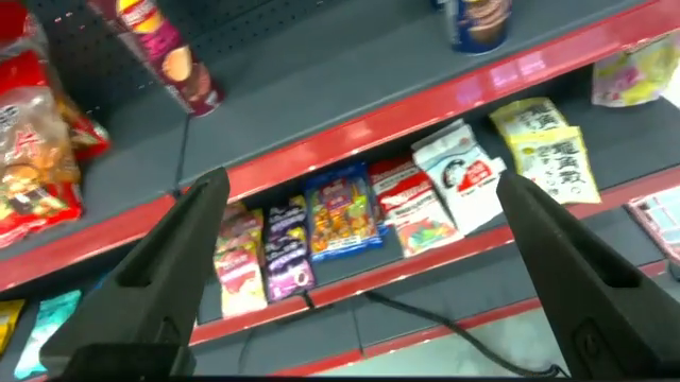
how far away is the snack packets at (351, 212) from the camera in this shot
No need to be exact.

about 32 inches

Estimate how far pixel (575, 32) lies from the snack packets at (351, 212) in the physical scene. No need to be exact.

about 21 inches

Pixel (529, 40) closer than 8 inches to the lens?

no

how far pixel (529, 40) from pixel (75, 79)
No need to be exact.

about 29 inches

How much further from the lens than pixel (68, 169) is pixel (75, 79)? No need to be exact.

about 3 inches

Estimate the distance from the camera to pixel (83, 270). No need to be exact.

about 43 inches

